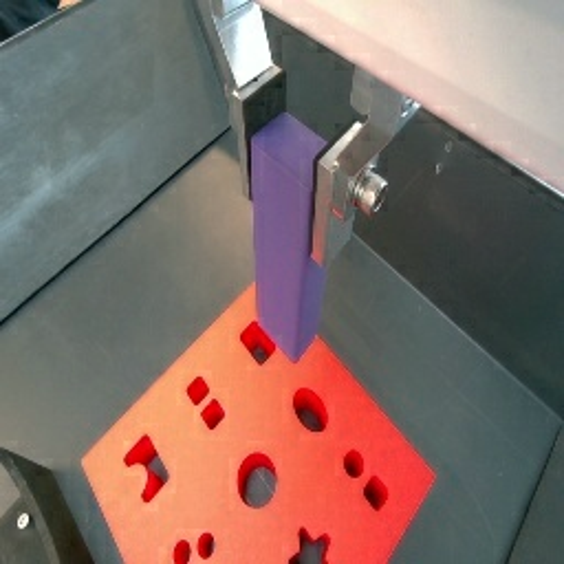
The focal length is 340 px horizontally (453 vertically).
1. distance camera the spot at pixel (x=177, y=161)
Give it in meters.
0.526 m
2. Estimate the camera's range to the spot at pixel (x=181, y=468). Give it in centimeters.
30.6 cm
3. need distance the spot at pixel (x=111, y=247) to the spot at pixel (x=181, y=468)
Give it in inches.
10.7 in
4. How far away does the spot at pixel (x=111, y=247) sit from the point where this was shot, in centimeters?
47.4 cm
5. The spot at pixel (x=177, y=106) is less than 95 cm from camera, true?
Yes
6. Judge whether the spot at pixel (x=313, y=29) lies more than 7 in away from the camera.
No
